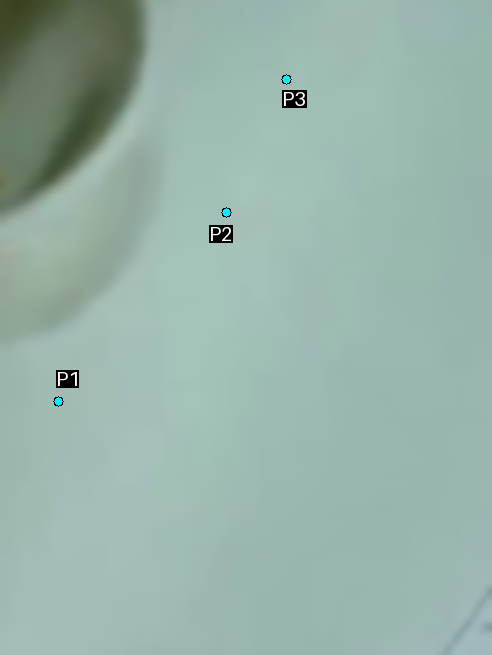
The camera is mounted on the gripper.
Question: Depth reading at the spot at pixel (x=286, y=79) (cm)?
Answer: 20.2 centimeters

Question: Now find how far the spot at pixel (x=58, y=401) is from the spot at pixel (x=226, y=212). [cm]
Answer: 10.8 centimeters

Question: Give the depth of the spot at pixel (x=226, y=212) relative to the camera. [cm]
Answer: 20.3 centimeters

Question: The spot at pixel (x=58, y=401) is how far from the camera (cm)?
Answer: 19.4 centimeters

